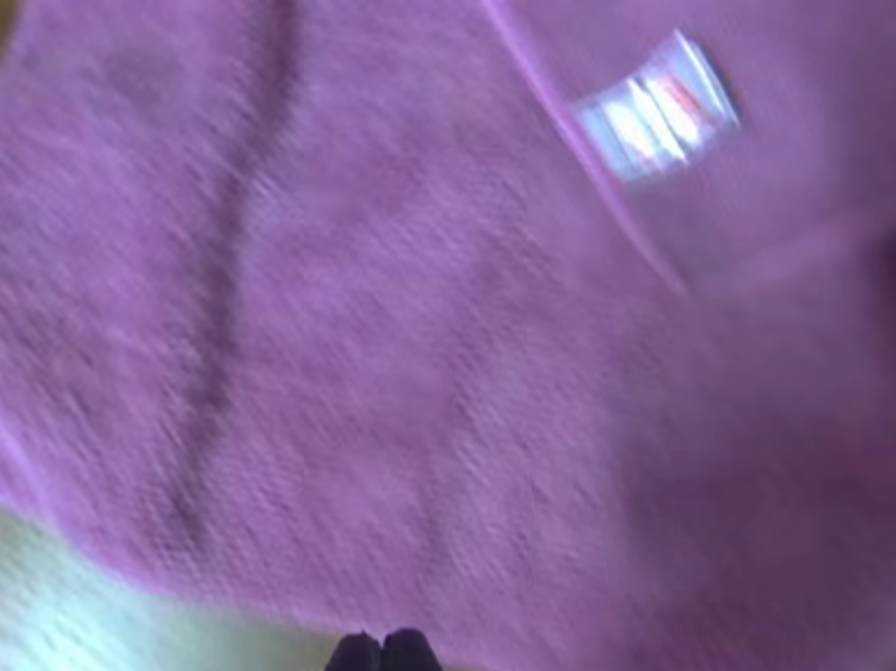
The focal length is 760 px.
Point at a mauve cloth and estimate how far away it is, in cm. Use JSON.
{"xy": [391, 379], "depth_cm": 19.6}
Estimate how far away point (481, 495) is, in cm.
19.2
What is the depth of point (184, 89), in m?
0.205
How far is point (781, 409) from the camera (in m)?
0.187
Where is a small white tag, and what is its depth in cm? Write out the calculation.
Pixel: (660, 117)
Edge pixels: (601, 157), (713, 74)
Apparent size = √((713 − 601)² + (157 − 74)²) = 139 px
Real size ≈ 3.6 cm
Distance from the camera = focal length × real size / apparent size = 760 × 3.6 / 139 = 19.7 cm
